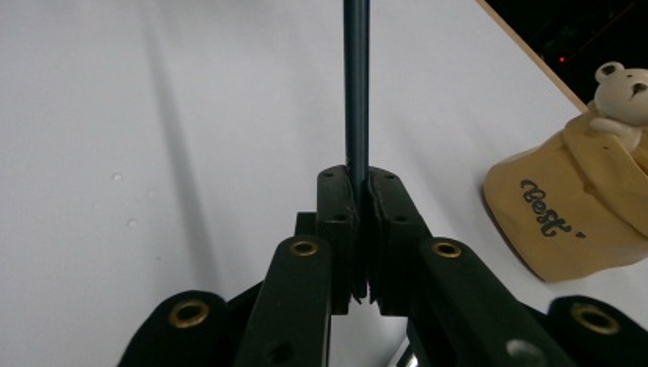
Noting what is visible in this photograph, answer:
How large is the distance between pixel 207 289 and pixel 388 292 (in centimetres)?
7.9

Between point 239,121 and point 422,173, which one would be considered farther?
point 422,173

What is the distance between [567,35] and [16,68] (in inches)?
77.72

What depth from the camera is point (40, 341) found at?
0.105 meters

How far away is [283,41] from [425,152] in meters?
0.124

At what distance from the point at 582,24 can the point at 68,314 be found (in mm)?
2013

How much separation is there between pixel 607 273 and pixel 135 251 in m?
0.280

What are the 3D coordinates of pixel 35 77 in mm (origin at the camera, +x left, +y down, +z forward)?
(129, -47, 152)

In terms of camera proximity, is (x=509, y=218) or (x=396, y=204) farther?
(x=509, y=218)

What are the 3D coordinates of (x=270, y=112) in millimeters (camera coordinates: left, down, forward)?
(30, -40, 192)

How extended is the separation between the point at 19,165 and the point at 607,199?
248 millimetres

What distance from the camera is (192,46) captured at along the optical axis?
0.199 m

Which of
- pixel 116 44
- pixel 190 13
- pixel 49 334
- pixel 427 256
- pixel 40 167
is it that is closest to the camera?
pixel 427 256

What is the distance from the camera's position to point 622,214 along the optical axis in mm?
151

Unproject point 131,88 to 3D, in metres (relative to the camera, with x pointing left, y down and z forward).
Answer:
(0.095, -0.047, 0.167)

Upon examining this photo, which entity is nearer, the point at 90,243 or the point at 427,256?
the point at 427,256

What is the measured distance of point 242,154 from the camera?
0.170 metres

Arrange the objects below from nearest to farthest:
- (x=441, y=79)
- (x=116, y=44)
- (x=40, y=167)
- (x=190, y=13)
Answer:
(x=40, y=167), (x=116, y=44), (x=190, y=13), (x=441, y=79)

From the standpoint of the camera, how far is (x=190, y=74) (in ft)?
0.612

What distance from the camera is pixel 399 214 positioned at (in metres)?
0.080

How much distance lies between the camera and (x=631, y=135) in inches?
5.99

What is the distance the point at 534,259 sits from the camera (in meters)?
0.189

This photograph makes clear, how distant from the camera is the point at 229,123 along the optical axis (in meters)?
0.178
